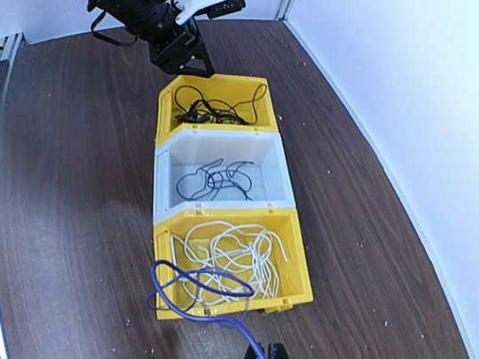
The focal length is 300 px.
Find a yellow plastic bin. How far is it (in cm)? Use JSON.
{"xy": [231, 88], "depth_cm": 48.4}
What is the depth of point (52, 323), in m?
0.299
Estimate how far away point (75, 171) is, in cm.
40.1
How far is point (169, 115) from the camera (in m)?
0.441
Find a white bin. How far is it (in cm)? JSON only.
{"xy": [190, 149], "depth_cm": 42.2}
